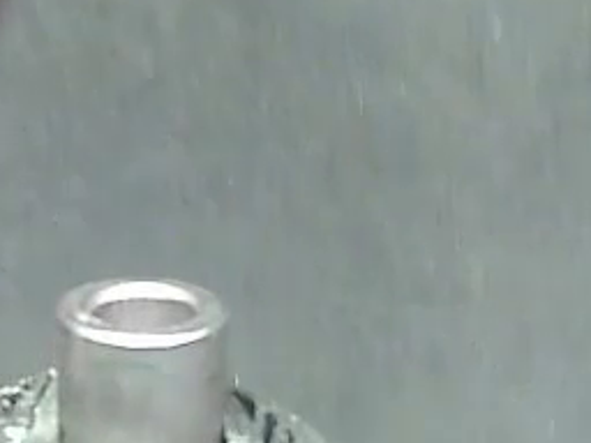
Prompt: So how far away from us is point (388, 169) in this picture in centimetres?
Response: 25.1 centimeters

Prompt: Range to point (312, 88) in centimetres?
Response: 24.6 centimeters

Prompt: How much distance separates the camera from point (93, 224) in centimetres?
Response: 24.9 centimeters

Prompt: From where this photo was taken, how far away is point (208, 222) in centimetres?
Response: 25.1 centimeters

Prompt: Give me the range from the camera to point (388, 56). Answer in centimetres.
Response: 24.6 centimeters

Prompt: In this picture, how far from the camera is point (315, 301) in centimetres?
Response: 25.6 centimeters

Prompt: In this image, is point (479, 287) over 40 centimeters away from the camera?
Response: No

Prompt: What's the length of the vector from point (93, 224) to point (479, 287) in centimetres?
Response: 9.4 centimeters

